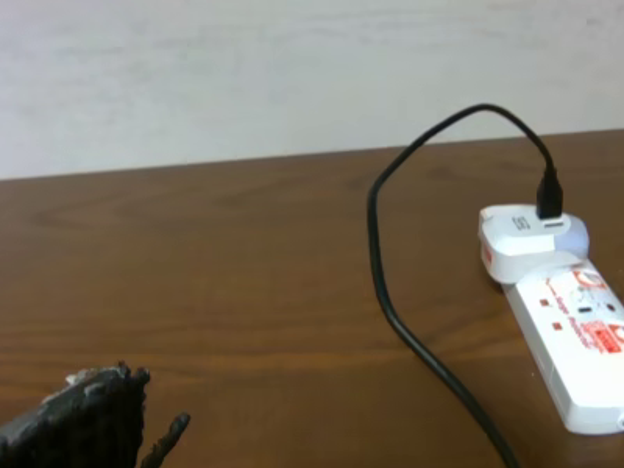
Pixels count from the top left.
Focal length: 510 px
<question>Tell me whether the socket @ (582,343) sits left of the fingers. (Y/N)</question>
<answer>N.</answer>
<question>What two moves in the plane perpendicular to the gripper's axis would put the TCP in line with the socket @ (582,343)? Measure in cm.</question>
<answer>The sideways and vertical offset from the gripper's axis to the socket @ (582,343) is 11.7cm right and 11.6cm down.</answer>
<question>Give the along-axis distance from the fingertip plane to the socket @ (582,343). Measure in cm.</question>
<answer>The axial distance from the jaws to the socket @ (582,343) is 17.0cm.</answer>
